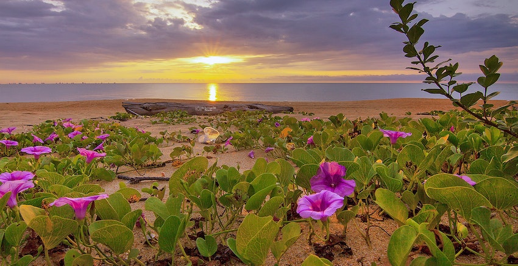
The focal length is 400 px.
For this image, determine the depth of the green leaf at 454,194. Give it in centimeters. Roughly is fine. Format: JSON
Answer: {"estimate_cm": 38}
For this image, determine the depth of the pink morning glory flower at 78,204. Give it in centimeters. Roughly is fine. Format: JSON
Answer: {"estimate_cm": 42}
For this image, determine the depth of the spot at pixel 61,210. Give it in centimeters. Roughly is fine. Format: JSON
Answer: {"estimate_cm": 43}
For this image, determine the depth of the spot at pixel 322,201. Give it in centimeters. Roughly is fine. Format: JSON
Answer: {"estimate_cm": 44}
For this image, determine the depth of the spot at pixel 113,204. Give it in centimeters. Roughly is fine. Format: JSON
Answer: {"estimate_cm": 47}
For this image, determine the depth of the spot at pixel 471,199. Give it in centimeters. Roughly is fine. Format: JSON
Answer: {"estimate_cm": 38}
